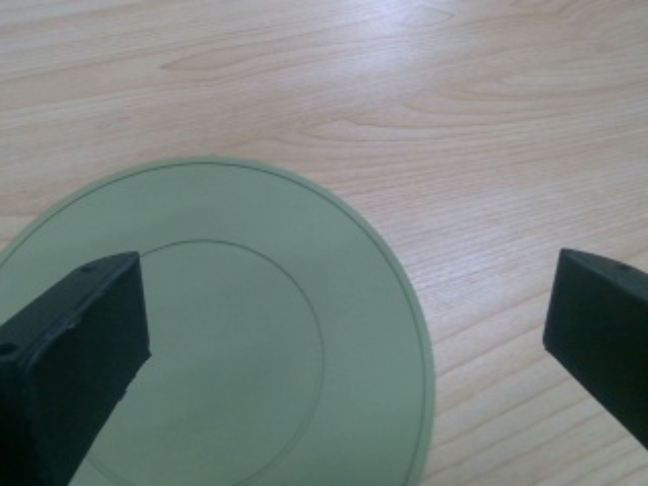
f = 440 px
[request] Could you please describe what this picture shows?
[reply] A flat, round green item that looks like a plate or mat rests on a light wood-grain surface, with two dark gripper fingers reaching in from the left and right edges.
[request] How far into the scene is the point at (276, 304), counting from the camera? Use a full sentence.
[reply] Looking through the camera, the point at (276, 304) is about 6.1 in away.
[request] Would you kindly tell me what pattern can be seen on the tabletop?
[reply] The tabletop has a wavy wood-grain pattern.
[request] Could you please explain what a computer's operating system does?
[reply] An operating system manages a computer's hardware and lets other programs run on it.
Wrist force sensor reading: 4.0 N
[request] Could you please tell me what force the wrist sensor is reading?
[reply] The wrist force sensor is reading 4.0 N.
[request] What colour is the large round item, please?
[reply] Muted green
